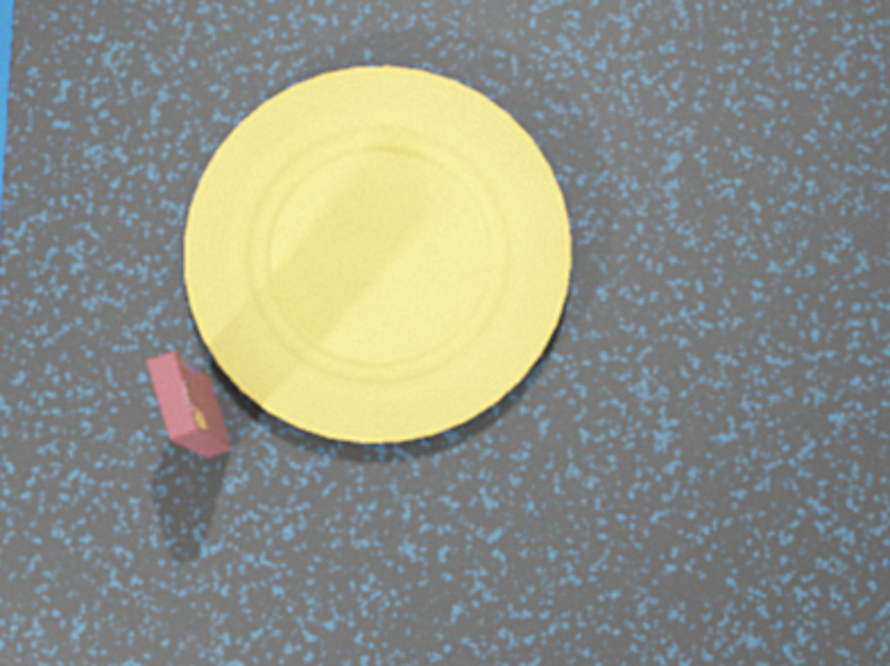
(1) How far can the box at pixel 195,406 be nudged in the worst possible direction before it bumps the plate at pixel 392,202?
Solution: roughly 8 millimetres
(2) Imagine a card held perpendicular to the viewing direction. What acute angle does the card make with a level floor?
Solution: roughly 11°
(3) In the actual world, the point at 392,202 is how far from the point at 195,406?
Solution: roughly 144 millimetres
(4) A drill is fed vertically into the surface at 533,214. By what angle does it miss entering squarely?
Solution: roughly 11°
